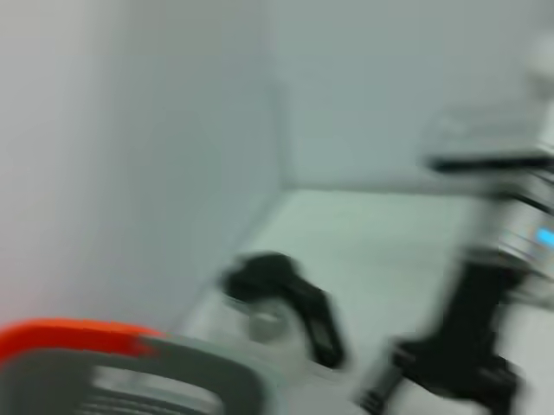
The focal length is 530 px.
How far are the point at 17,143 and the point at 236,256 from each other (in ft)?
1.378

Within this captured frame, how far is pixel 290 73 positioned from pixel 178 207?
0.334 m

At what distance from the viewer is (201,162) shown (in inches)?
26.13

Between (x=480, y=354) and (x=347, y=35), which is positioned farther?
(x=347, y=35)

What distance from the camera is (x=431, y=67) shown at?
0.767 m

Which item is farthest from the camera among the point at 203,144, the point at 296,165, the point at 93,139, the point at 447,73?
the point at 296,165

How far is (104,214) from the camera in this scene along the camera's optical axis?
0.511 metres

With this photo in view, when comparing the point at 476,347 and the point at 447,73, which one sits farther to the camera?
the point at 447,73

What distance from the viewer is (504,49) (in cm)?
72.3

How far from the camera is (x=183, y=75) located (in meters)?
0.608

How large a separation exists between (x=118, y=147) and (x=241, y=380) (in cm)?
27.5

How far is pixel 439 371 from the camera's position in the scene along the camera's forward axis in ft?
1.320

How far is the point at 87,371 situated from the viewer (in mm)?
418

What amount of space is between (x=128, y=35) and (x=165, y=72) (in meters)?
0.068

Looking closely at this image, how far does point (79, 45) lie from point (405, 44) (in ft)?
1.571

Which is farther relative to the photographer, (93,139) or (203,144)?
(203,144)

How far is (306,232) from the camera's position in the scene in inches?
33.19

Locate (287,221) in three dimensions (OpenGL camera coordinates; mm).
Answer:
(28, -18, -881)

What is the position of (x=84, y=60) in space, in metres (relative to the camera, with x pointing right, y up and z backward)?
(-0.163, 0.132, -0.465)

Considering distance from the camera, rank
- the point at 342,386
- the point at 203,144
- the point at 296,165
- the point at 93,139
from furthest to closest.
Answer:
the point at 296,165
the point at 203,144
the point at 342,386
the point at 93,139

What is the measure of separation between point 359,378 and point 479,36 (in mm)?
484

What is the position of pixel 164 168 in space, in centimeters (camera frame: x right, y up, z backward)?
(-12.0, 4.9, -59.6)

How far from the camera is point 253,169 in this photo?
0.794 metres
